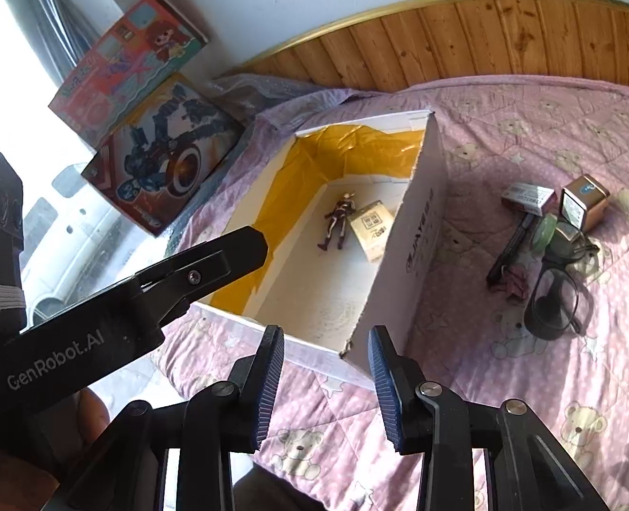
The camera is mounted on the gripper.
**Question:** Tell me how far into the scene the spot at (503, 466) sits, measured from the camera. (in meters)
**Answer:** Approximately 0.05 meters.

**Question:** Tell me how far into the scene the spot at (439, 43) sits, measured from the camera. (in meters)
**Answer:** Approximately 0.50 meters.

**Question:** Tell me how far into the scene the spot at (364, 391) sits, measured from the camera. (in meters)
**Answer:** Approximately 0.27 meters.

